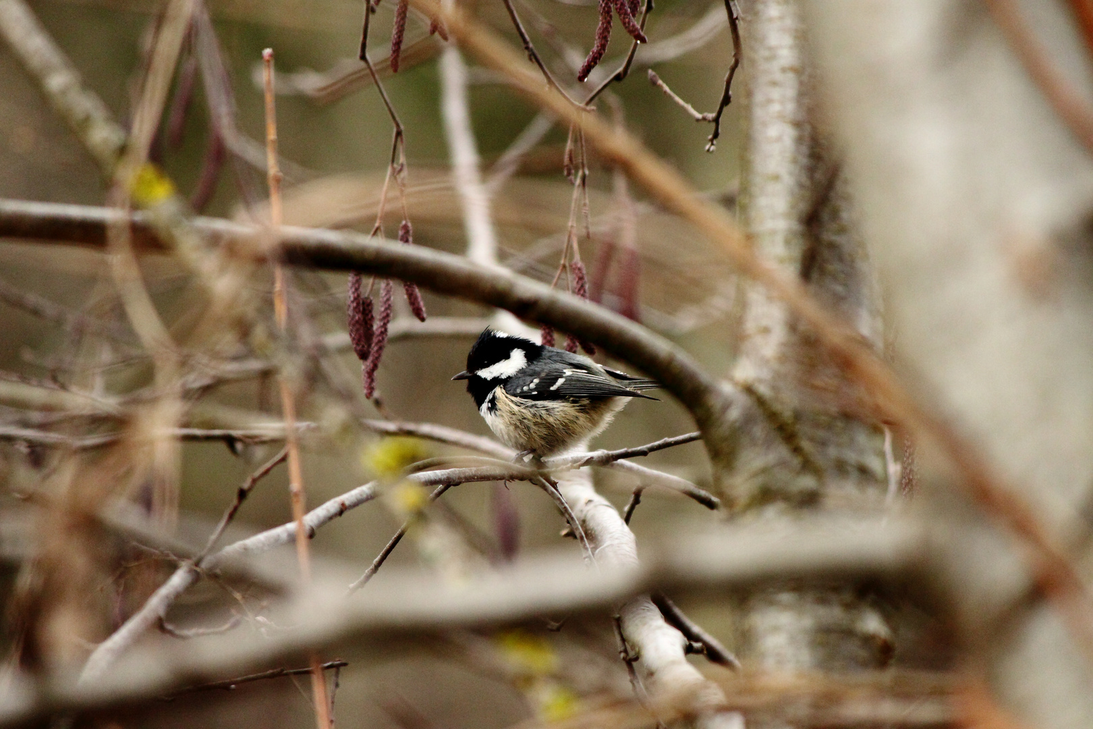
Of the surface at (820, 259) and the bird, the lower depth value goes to the surface at (820, 259).
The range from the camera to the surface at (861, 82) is 24 centimetres.
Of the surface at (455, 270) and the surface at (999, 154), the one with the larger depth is the surface at (455, 270).
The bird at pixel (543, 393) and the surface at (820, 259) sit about 27 centimetres from each other.
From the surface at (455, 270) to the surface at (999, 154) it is 13 centimetres.
